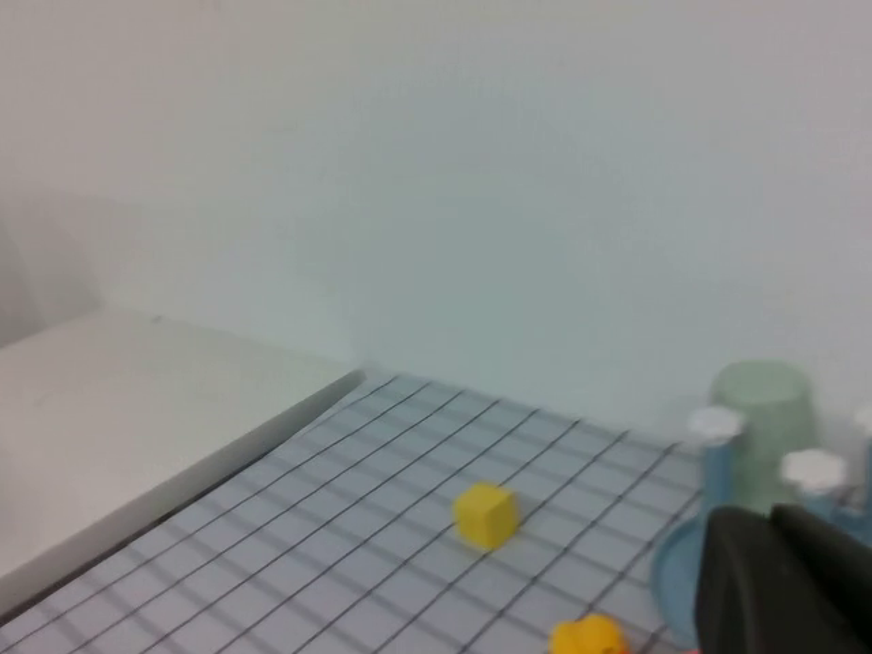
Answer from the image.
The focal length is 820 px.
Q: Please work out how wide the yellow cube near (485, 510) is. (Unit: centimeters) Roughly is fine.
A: 5 cm.
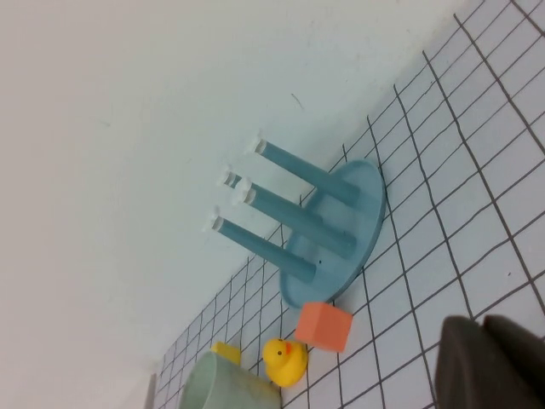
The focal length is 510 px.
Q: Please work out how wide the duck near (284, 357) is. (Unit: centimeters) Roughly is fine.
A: 4 cm.
